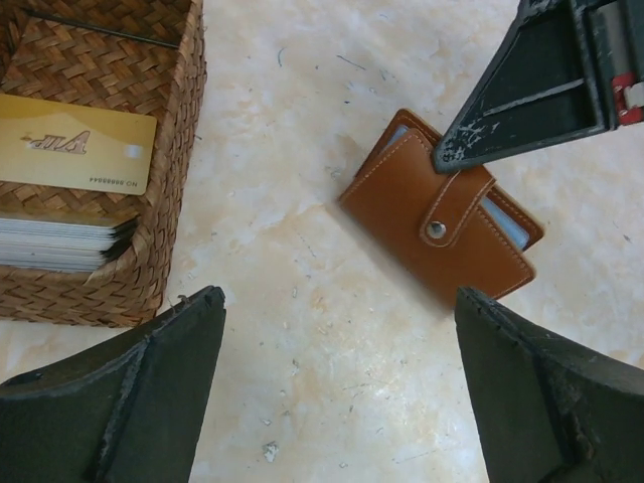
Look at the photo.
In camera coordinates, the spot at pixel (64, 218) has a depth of 22.2cm.
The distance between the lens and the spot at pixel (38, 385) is 6.9cm.
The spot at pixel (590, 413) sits 6.8cm from the camera.
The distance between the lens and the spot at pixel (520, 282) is 22.9cm.
